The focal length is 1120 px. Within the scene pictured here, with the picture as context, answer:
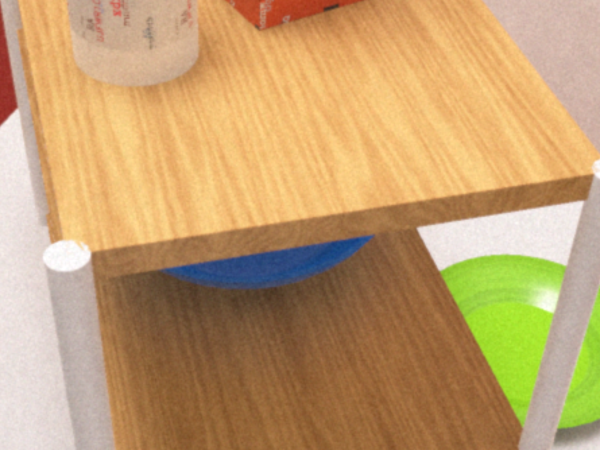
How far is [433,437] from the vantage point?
0.493 meters

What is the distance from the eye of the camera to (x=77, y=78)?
417 millimetres

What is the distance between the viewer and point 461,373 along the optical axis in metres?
0.521

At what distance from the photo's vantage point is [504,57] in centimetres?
43.9

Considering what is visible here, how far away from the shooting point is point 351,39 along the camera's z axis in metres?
0.445

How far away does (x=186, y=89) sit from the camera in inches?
16.30

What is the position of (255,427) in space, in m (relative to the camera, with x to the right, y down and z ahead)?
(-0.020, 0.090, 0.494)

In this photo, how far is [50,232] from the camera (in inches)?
32.38

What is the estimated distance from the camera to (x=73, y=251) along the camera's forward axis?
1.135 feet

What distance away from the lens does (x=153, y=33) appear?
40.2 cm
